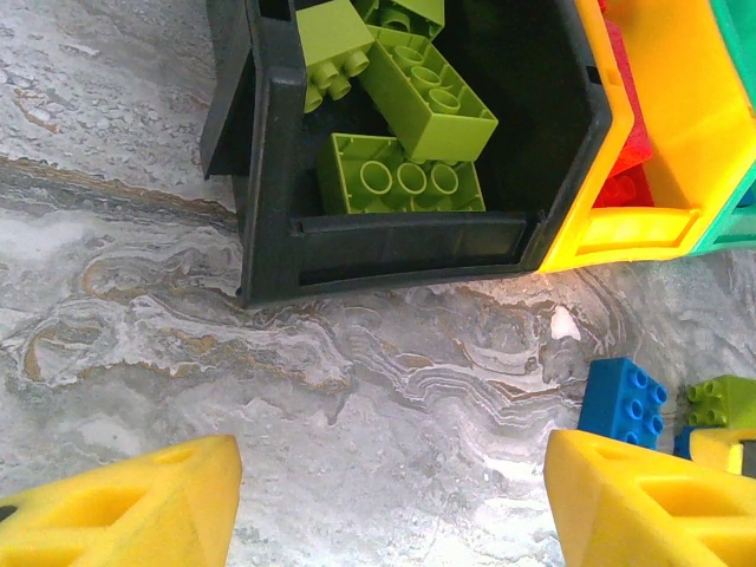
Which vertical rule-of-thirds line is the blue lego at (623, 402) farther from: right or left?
left

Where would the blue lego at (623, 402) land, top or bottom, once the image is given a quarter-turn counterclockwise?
top

